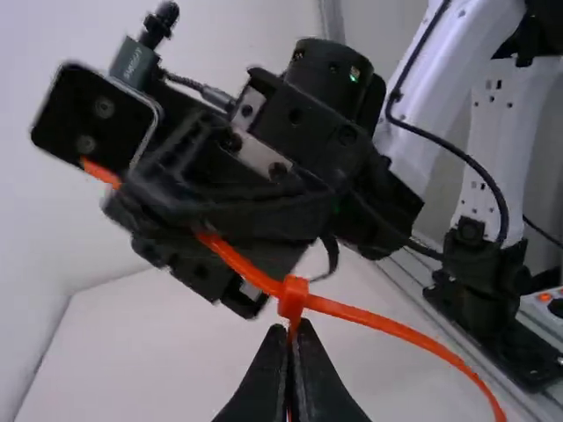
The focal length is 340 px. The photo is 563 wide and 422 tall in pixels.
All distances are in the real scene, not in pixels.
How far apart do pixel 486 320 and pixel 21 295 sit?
833 mm

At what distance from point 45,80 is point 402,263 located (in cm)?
79.4

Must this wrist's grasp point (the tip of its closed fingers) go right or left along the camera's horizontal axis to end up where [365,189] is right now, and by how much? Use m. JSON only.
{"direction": "right", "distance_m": 0.053}

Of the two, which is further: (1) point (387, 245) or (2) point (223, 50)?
(2) point (223, 50)

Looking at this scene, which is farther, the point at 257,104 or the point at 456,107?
the point at 456,107

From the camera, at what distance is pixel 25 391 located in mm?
600

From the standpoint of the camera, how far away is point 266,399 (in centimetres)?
5.7

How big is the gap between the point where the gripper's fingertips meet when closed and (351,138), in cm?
9.0

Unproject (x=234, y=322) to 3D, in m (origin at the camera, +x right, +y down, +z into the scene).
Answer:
(-0.103, 0.202, 0.643)

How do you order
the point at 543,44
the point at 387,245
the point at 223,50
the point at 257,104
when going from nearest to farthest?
the point at 257,104 < the point at 387,245 < the point at 543,44 < the point at 223,50

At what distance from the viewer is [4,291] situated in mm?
645

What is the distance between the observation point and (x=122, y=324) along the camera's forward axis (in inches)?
27.62

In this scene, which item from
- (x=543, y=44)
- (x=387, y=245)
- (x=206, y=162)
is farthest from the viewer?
(x=543, y=44)

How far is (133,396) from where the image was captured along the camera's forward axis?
0.533 m

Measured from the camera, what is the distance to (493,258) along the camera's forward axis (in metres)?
0.382

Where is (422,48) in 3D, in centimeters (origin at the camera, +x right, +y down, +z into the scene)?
(10.9, -13.6, 27.9)

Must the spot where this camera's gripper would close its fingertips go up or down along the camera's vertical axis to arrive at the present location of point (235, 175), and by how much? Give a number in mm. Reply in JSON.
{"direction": "up", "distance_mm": 50}

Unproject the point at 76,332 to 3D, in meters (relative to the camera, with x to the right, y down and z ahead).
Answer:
(-0.442, 0.247, 0.708)

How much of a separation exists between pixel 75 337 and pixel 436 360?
2.236ft

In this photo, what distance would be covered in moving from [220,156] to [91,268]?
0.885 meters

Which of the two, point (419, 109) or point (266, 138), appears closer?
point (266, 138)

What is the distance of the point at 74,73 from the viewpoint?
0.473ft

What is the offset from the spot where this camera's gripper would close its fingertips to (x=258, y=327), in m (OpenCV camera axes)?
(-0.056, 0.170, 0.524)

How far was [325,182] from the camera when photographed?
0.482 feet

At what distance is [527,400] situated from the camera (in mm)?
394

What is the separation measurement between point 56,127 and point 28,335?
71.5 cm
